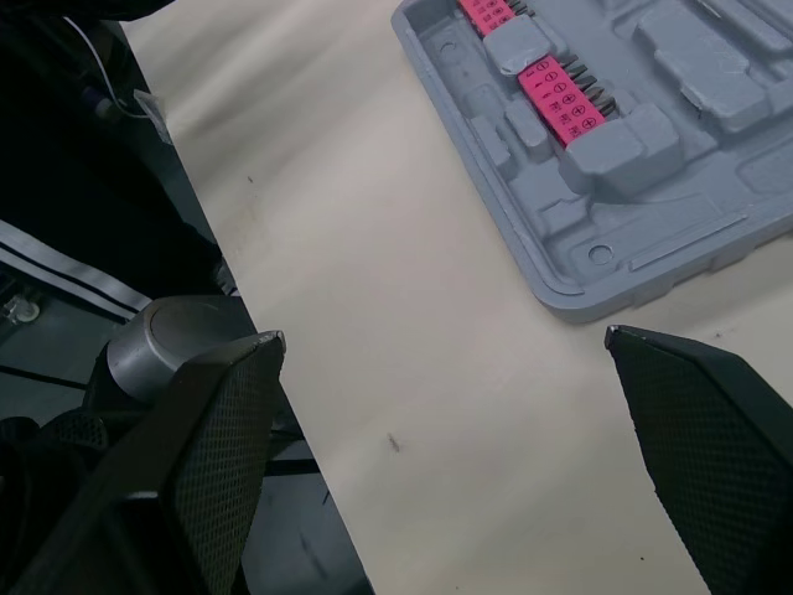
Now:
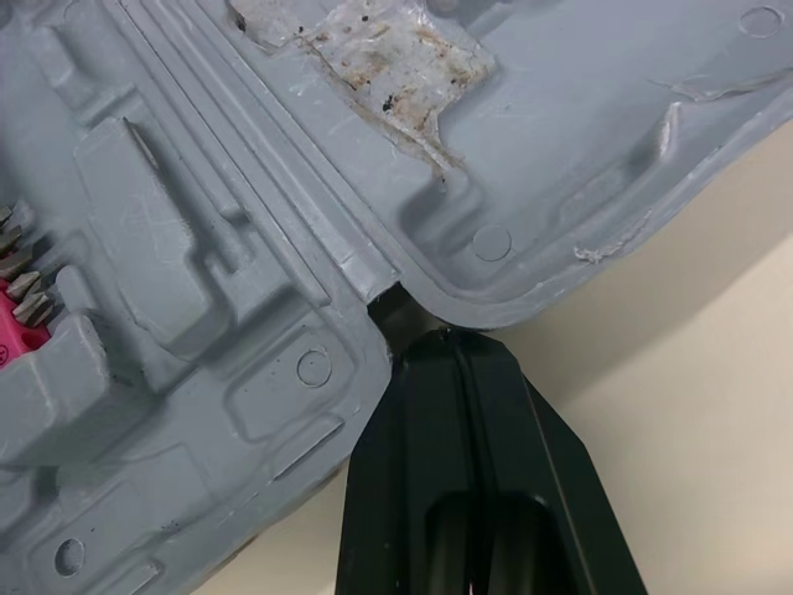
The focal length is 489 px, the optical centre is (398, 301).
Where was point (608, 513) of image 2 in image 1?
on the gripper
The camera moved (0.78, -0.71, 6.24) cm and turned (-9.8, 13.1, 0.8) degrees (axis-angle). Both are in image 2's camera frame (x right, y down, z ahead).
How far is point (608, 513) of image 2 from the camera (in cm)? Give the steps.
Same point in image 1: it moves with the camera, so can't triangulate
Depth by eye ≈ 5.7 cm
